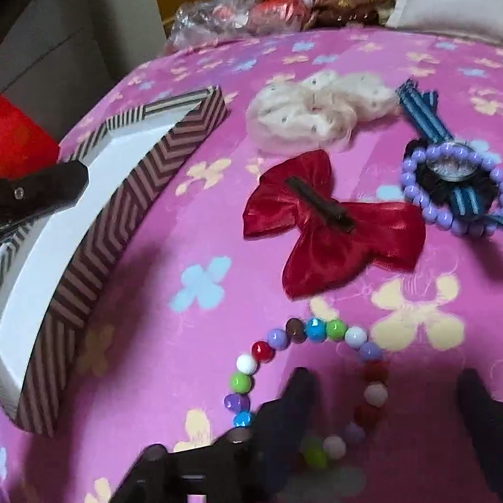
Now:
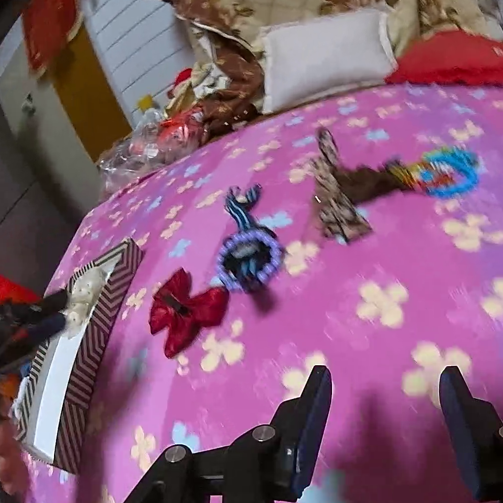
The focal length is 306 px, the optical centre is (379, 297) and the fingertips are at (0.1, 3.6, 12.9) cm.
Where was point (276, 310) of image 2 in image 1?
out of view
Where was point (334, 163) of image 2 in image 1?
out of view
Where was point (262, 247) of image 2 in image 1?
[484, 177]
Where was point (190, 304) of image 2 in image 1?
[355, 213]
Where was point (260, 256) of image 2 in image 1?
[479, 190]
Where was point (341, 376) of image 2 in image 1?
out of view
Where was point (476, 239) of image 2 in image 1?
out of view
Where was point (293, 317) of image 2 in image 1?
out of view
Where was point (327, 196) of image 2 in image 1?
out of view
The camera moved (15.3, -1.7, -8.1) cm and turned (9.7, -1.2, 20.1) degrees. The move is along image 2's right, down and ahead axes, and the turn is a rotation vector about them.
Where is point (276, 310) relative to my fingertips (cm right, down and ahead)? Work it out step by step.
Match in image 1: out of view, so can't triangulate
Estimated depth ≈ 23.0 cm
Right of the camera ≈ -8.1 cm
Down from the camera ≈ 1.1 cm
Offset = (right, down, depth) - fingertips = (-8.1, 1.1, 23.0) - (0.1, 3.6, 12.9) = (-8.2, -2.5, 10.1) cm
Between the fingers? no
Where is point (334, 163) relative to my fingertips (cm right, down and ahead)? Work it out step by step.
Match in image 1: out of view, so can't triangulate
Estimated depth ≈ 29.5 cm
Right of the camera ≈ -4.8 cm
Down from the camera ≈ -14.0 cm
Offset = (right, down, depth) - fingertips = (-4.8, -14.0, 29.5) - (0.1, 3.6, 12.9) = (-4.9, -17.6, 16.6) cm
Between the fingers? no
